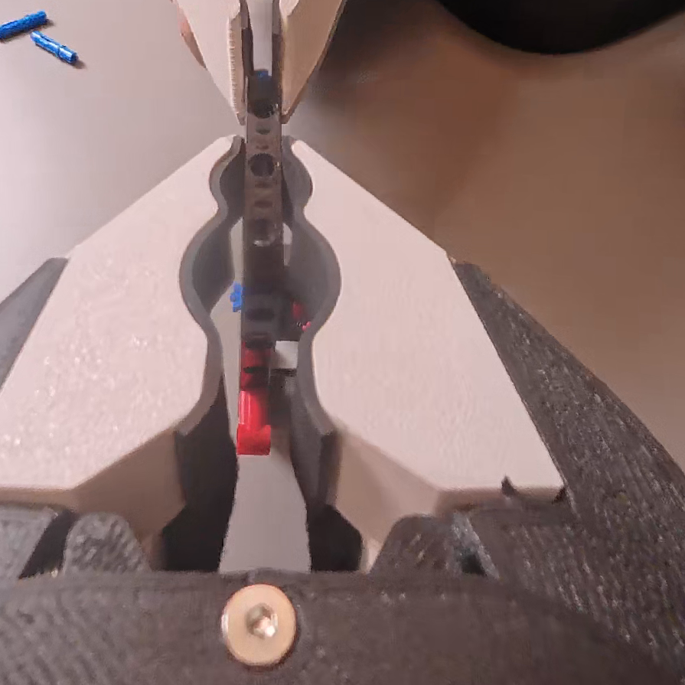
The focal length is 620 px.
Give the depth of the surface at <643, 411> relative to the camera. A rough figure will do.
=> 21 centimetres
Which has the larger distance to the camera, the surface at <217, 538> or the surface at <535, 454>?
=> the surface at <217, 538>
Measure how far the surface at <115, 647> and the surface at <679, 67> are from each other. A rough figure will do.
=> 31 centimetres
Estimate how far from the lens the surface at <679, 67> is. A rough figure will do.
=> 28 centimetres
